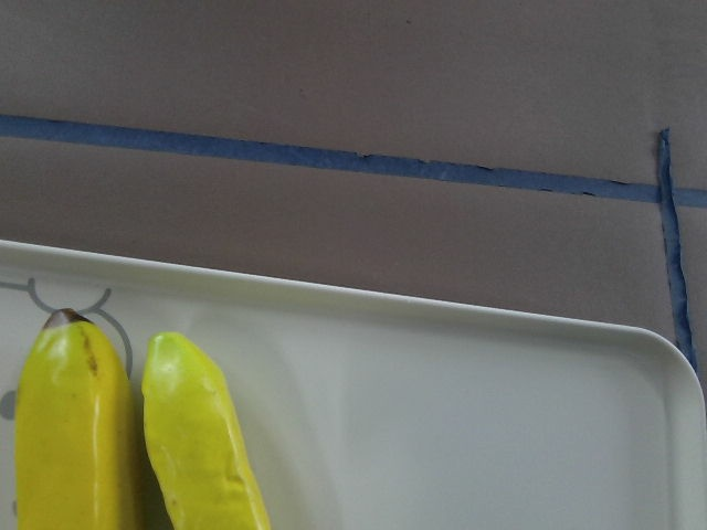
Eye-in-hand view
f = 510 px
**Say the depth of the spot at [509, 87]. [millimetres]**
roughly 270 millimetres

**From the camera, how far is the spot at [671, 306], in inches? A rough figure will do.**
roughly 10 inches

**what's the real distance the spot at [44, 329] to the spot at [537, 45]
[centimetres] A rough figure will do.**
roughly 27 centimetres

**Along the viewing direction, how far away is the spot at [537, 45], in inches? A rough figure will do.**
roughly 11 inches

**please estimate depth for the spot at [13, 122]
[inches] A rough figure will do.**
roughly 9 inches

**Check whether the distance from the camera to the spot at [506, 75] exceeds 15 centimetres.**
yes

